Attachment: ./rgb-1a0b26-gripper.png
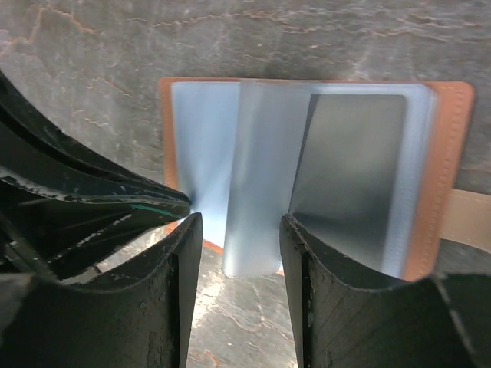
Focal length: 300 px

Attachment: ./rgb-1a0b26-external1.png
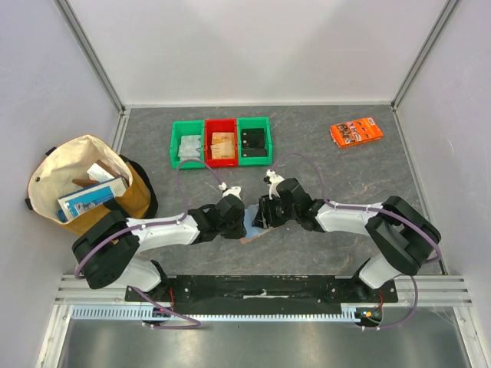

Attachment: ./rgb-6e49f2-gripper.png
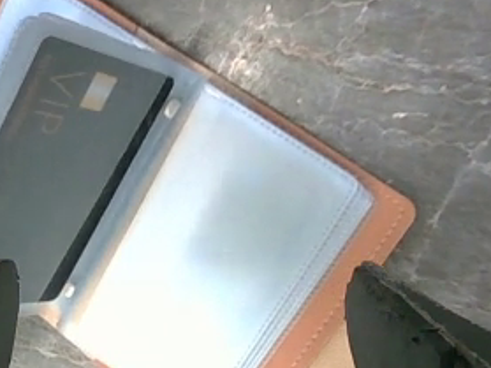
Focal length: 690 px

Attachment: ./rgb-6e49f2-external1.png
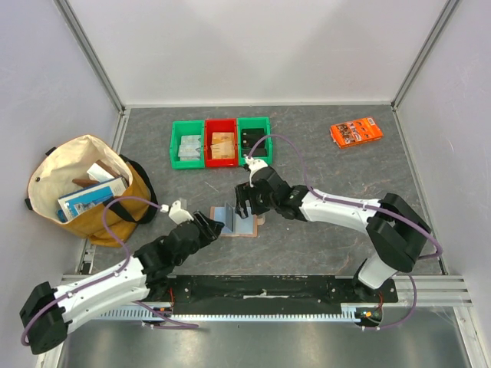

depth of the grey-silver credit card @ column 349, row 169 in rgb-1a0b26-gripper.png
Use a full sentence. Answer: Along the camera's viewing axis, the grey-silver credit card @ column 349, row 169 in rgb-1a0b26-gripper.png is 5.4 inches out.
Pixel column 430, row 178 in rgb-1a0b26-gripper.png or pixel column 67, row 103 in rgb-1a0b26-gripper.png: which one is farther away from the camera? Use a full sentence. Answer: Of the two, pixel column 430, row 178 in rgb-1a0b26-gripper.png and pixel column 67, row 103 in rgb-1a0b26-gripper.png, the farther is pixel column 67, row 103 in rgb-1a0b26-gripper.png.
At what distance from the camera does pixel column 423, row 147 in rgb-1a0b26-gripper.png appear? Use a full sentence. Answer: The range from the camera to pixel column 423, row 147 in rgb-1a0b26-gripper.png is 4.8 inches.
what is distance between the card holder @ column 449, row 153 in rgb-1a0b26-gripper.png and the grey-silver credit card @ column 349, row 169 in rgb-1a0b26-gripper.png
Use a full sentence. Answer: The 3D distance between the card holder @ column 449, row 153 in rgb-1a0b26-gripper.png and the grey-silver credit card @ column 349, row 169 in rgb-1a0b26-gripper.png comes to 1.5 inches.
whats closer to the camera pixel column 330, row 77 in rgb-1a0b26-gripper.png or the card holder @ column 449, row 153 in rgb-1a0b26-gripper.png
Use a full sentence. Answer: Of pixel column 330, row 77 in rgb-1a0b26-gripper.png and the card holder @ column 449, row 153 in rgb-1a0b26-gripper.png, the lower depth value goes to the card holder @ column 449, row 153 in rgb-1a0b26-gripper.png.
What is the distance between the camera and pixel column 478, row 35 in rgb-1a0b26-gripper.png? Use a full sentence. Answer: In camera coordinates, pixel column 478, row 35 in rgb-1a0b26-gripper.png has a depth of 4.3 inches.
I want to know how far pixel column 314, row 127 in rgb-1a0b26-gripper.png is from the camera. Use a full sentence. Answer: Pixel column 314, row 127 in rgb-1a0b26-gripper.png sits 5.6 inches from the camera.
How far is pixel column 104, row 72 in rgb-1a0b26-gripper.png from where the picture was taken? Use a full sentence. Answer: Along the camera's viewing axis, pixel column 104, row 72 in rgb-1a0b26-gripper.png is 8.9 inches out.
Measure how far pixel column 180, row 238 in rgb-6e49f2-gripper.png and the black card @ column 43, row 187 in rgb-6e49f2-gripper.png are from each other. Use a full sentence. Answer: The actual distance between pixel column 180, row 238 in rgb-6e49f2-gripper.png and the black card @ column 43, row 187 in rgb-6e49f2-gripper.png is close to 1.8 inches.
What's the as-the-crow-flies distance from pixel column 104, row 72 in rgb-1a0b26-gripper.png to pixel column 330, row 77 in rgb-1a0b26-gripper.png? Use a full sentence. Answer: The segment joining pixel column 104, row 72 in rgb-1a0b26-gripper.png and pixel column 330, row 77 in rgb-1a0b26-gripper.png has a length of 6.8 inches.
